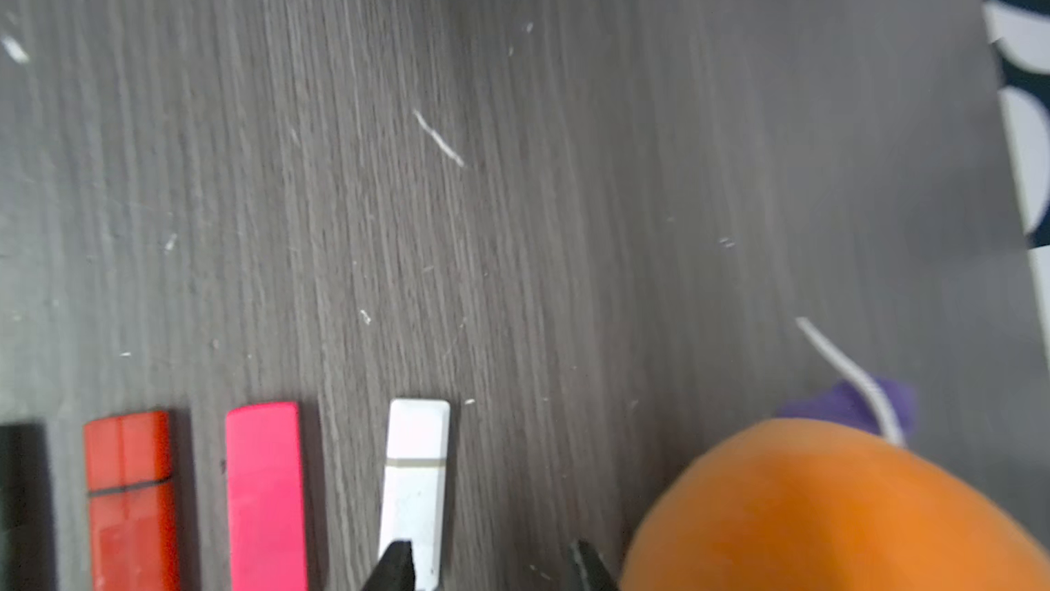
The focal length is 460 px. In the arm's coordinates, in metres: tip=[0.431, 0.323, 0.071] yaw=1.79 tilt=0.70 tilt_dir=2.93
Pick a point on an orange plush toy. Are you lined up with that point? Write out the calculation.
Orange plush toy: at (828, 580)
Spot straight below the gripper: (450, 505)
Gap right in the picture ≈ 0.059 m
Gap up in the picture ≈ -0.001 m
Picture right, in the arm's axes = (cos(yaw), sin(yaw)) = (cos(1.79), sin(1.79)) = (-0.217, 0.976)
Picture up, in the arm's axes = (-sin(yaw), cos(yaw)) = (-0.976, -0.217)
Move = gap right × picture right + gap up × picture up = 0.059 × (-0.217, 0.976) + (-0.001) × (-0.976, -0.217) = (-0.012, 0.058) m
Goal = tip + move = (0.431, 0.323) + (-0.012, 0.058) = (0.419, 0.381) m
Length of the move = √((-0.012)² + 0.058²) = 0.059 m
Lined up (within 0.02 m)? 0.059 ≥ 0.02, so no
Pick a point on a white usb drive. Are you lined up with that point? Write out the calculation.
White usb drive: at (419, 419)
Spot straight below the gripper: (450, 505)
Gap right in the picture ≈ -0.010 m
Gap up in the picture ≈ 0.023 m
Picture right, in the arm's axes = (cos(yaw), sin(yaw)) = (cos(1.79), sin(1.79)) = (-0.217, 0.976)
Picture up, in the arm's axes = (-sin(yaw), cos(yaw)) = (-0.976, -0.217)
Move = gap right × picture right + gap up × picture up = -0.010 × (-0.217, 0.976) + 0.023 × (-0.976, -0.217) = (-0.020, -0.015) m
Goal = tip + move = (0.431, 0.323) + (-0.020, -0.015) = (0.411, 0.308) m
Length of the move = √((-0.020)² + (-0.015)²) = 0.025 m
Lined up (within 0.02 m)? 0.025 ≥ 0.02, so no
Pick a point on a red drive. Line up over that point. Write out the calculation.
Red drive: at (129, 451)
Spot straight below the gripper: (450, 505)
Gap right in the picture ≈ -0.083 m
Gap up in the picture ≈ 0.018 m
Picture right, in the arm's axes = (cos(yaw), sin(yaw)) = (cos(1.79), sin(1.79)) = (-0.217, 0.976)
Picture up, in the arm's axes = (-sin(yaw), cos(yaw)) = (-0.976, -0.217)
Move = gap right × picture right + gap up × picture up = -0.083 × (-0.217, 0.976) + 0.018 × (-0.976, -0.217) = (0.000, -0.085) m
Goal = tip + move = (0.431, 0.323) + (0.000, -0.085) = (0.431, 0.238) m
Length of the move = √(0.000² + (-0.085)²) = 0.085 m
Lined up to begin with (within 0.02 m)? 0.085 ≥ 0.02, so no
